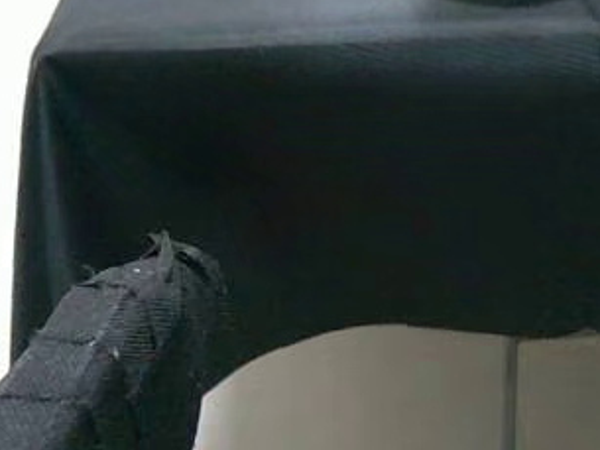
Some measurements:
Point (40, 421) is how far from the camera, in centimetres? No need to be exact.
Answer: Seen from the camera, point (40, 421) lies at a depth of 7cm.
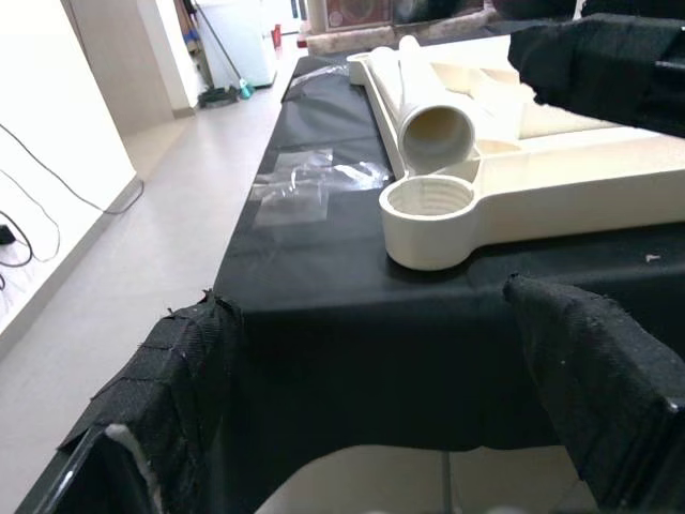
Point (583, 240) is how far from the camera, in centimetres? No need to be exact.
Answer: Seen from the camera, point (583, 240) lies at a depth of 26cm.
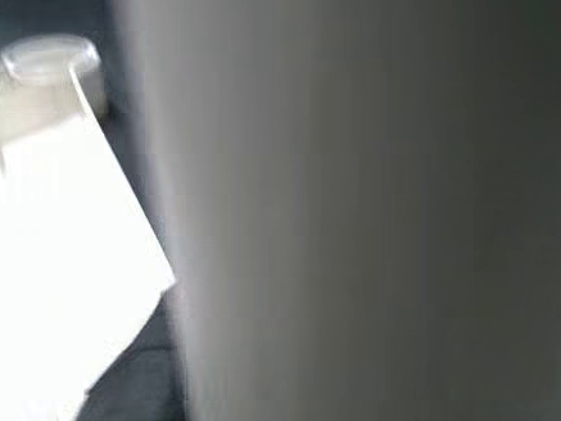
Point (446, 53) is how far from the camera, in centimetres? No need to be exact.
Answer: Seen from the camera, point (446, 53) lies at a depth of 5cm.
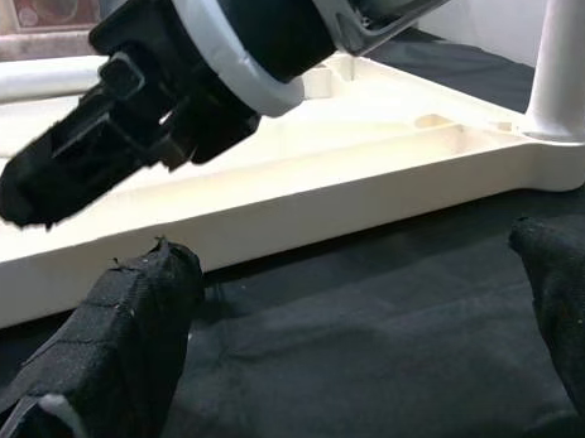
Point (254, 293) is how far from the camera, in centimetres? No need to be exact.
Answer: Seen from the camera, point (254, 293) lies at a depth of 25cm.
